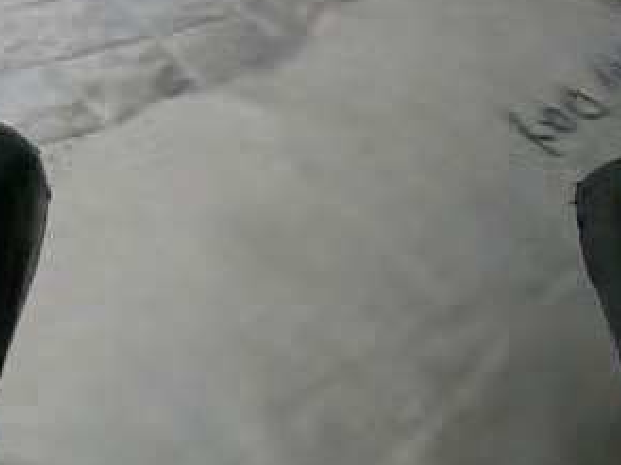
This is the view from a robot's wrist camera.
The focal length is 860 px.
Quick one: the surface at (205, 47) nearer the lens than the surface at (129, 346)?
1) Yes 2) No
2) No
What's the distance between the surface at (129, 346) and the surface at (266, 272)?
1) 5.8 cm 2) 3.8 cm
1) 5.8 cm
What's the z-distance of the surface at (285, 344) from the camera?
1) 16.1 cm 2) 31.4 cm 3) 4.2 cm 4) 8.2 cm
2) 31.4 cm
